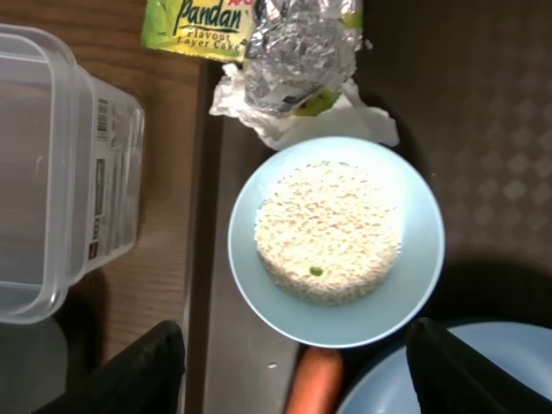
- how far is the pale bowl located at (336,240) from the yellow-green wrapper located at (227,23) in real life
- 6 inches
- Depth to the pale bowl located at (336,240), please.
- 9 inches
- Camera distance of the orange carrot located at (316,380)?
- 9 inches
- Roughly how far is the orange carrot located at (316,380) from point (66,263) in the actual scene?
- 6 inches
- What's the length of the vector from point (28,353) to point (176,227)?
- 6 inches
